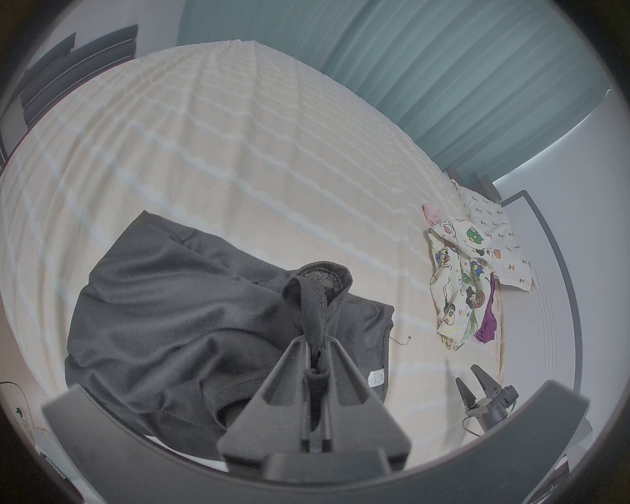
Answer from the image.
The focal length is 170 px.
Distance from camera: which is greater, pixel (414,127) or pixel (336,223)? Between pixel (414,127) and pixel (336,223), the one lying at greater depth is pixel (414,127).
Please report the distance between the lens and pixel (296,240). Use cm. The camera sees pixel (296,240) at a depth of 21.6 centimetres.
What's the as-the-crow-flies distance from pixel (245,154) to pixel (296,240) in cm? The distance separating pixel (245,154) and pixel (296,240) is roughly 16.0 centimetres.
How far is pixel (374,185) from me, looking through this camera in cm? From where the picture was taken, pixel (374,185) is about 35.8 centimetres away.
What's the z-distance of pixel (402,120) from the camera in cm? As far as I can tell, pixel (402,120) is 98.6 centimetres from the camera.
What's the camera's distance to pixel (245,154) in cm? Pixel (245,154) has a depth from the camera of 22.9 centimetres.
